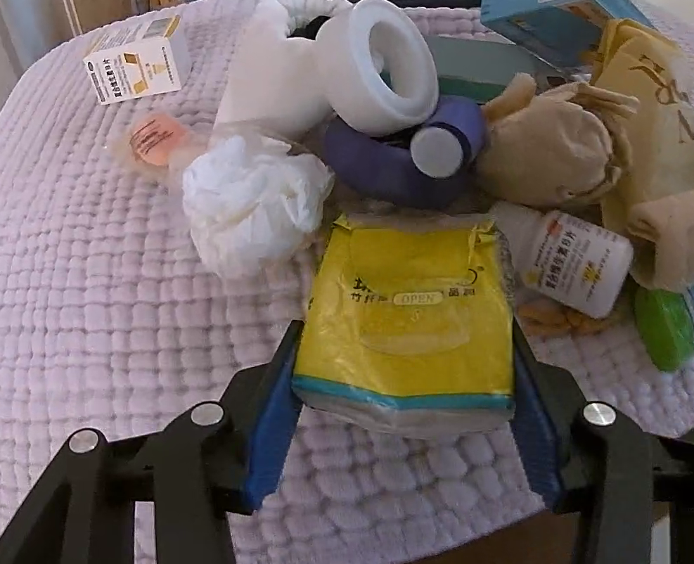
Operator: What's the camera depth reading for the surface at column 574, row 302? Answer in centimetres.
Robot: 13
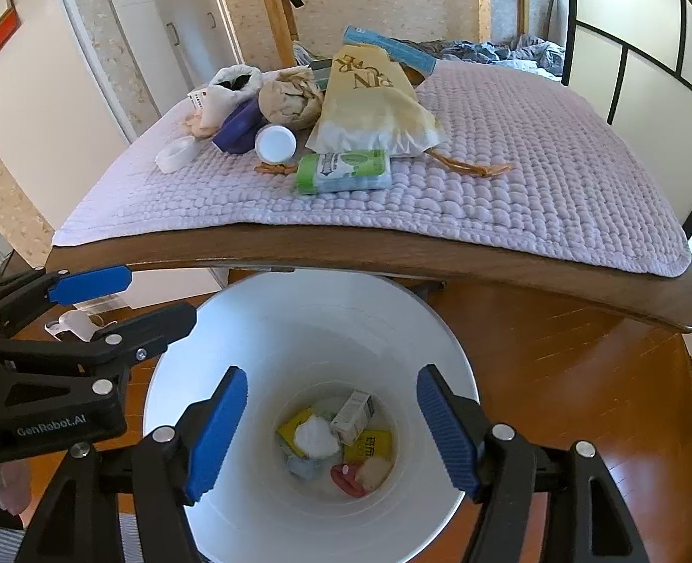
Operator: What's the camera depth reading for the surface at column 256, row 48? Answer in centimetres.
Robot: 199
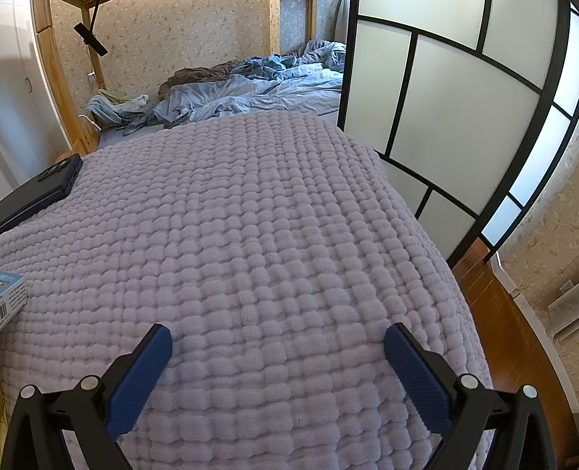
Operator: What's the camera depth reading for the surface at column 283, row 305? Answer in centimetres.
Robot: 12
